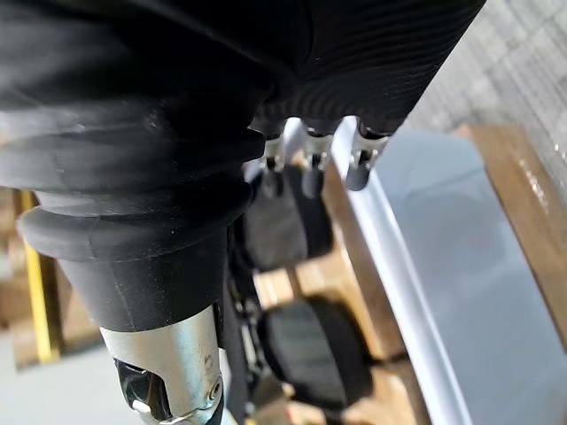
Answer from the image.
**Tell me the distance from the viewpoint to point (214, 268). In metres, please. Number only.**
0.075

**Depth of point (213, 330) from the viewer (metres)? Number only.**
0.088

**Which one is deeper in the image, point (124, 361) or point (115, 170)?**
point (124, 361)

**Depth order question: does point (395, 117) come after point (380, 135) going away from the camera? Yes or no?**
No

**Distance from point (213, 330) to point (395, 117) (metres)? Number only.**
0.096

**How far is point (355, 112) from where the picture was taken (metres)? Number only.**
0.091

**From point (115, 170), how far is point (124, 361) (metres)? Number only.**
0.059

